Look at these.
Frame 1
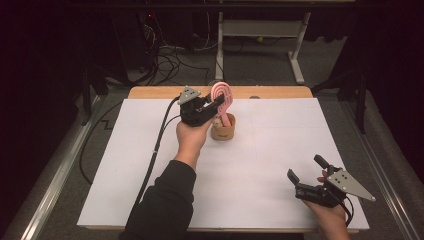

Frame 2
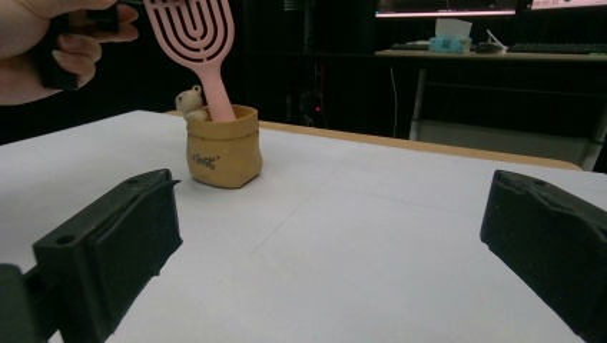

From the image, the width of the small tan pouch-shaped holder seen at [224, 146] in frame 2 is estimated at 7.9 cm.
